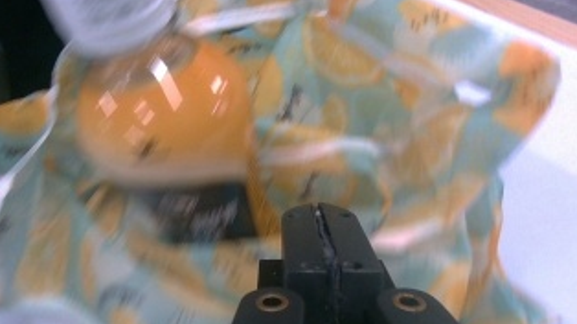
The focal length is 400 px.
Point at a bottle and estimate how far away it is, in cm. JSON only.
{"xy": [164, 118], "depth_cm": 11.8}
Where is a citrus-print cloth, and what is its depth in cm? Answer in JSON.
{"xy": [403, 94], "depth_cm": 18.0}
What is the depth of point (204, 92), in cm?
12.0
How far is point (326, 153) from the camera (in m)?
0.18
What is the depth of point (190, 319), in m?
0.15
